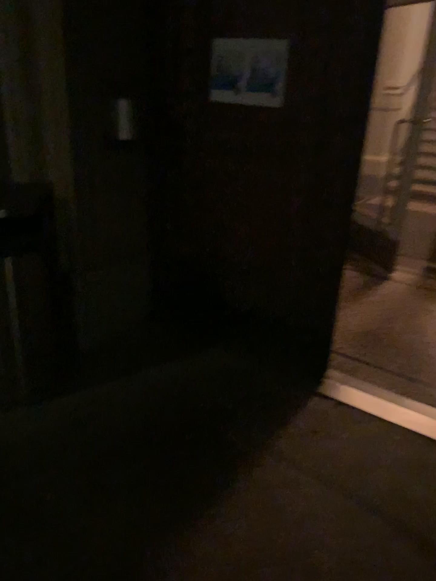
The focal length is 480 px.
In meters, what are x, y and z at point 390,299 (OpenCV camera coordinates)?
(1.36, 0.12, 3.81)

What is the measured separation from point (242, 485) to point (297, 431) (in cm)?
44

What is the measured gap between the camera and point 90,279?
2846mm

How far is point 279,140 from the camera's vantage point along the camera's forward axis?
239cm

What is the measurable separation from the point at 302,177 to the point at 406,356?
142cm

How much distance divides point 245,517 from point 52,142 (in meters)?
1.94

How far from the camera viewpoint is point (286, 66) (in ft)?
7.40

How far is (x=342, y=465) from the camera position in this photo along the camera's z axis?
2123 mm

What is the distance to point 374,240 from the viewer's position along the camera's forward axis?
4.12m

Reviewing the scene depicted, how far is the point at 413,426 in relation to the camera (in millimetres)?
2355

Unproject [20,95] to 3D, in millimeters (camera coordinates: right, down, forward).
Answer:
(-960, -922, 2367)

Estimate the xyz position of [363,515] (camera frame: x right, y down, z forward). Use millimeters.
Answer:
(570, 901, 1889)

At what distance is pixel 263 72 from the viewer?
2.33m

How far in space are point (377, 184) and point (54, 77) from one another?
105 inches

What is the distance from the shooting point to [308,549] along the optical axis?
5.73 feet

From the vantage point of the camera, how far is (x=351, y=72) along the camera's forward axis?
2076 millimetres
